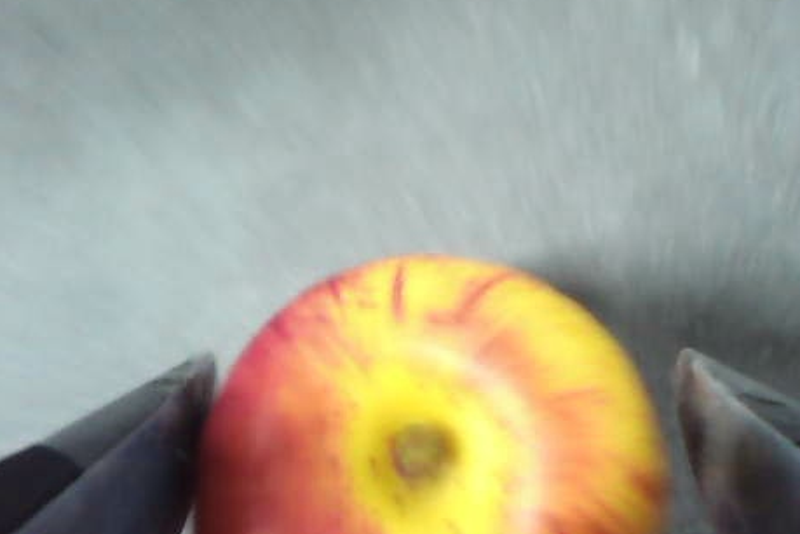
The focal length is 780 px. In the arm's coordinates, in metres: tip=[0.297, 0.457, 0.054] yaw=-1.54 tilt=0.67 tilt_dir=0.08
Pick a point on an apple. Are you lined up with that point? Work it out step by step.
Apple: pixel (429, 477)
Where the gripper would land, going straight down: (450, 374)
Gap right in the picture ~ -0.001 m
Gap up in the picture ~ -0.016 m
Picture right, in the arm's axes = (cos(yaw), sin(yaw)) = (cos(-1.54), sin(-1.54)) = (0.031, -1.000)
Picture up, in the arm's axes = (-sin(yaw), cos(yaw)) = (1.000, 0.031)
Move = gap right * picture right + gap up * picture up = -0.001 * (0.031, -1.000) + (-0.016) * (1.000, 0.031) = (-0.016, 0.001) m
New position = tip + move = (0.297, 0.457) + (-0.016, 0.001) = (0.281, 0.458) m
Distance to move = sqrt((-0.016)**2 + 0.001**2) = 0.016 m
Lined up (within 0.02 m)? 0.016 < 0.02, so yes
